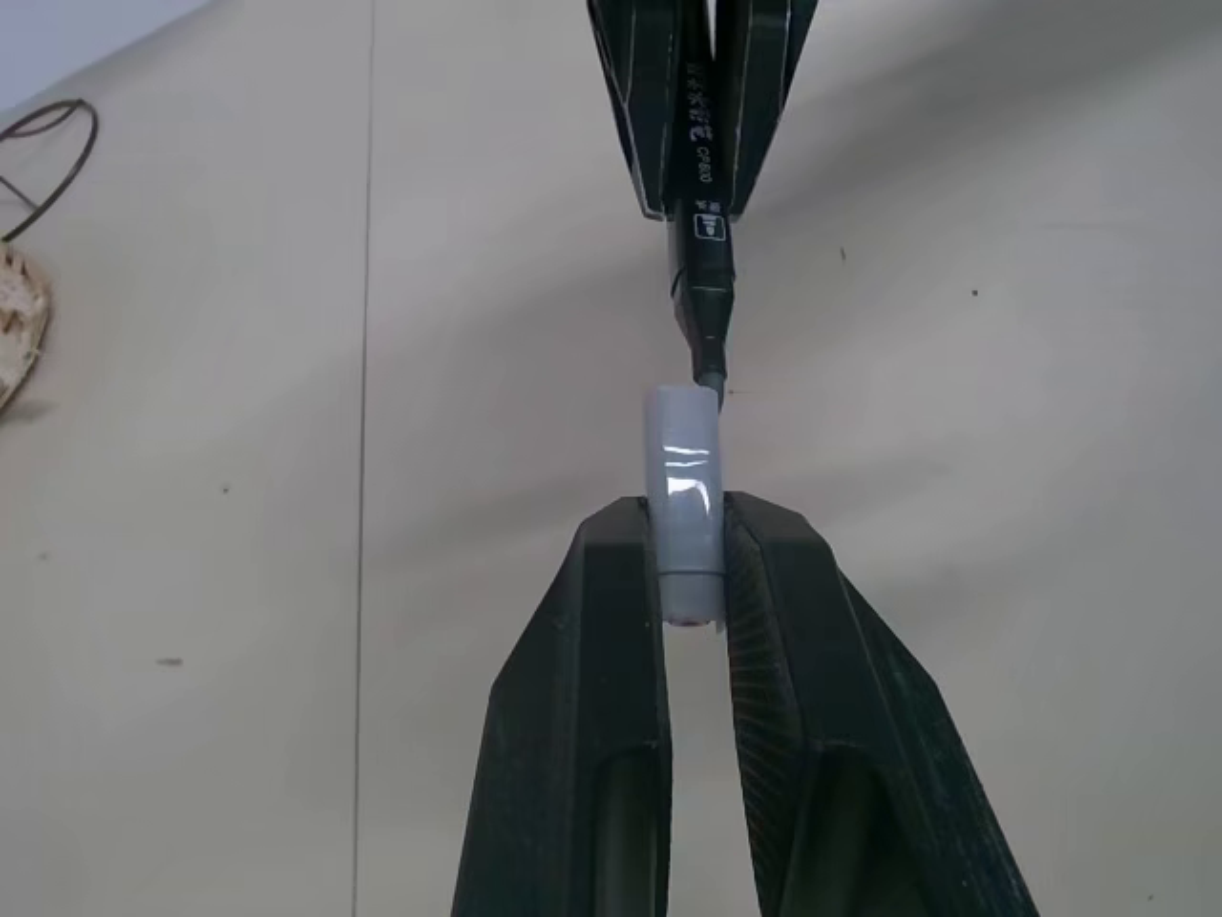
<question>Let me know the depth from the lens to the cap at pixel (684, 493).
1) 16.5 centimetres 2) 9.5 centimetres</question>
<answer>2</answer>
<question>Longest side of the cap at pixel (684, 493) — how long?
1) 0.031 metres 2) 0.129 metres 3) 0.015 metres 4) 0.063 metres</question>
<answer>1</answer>
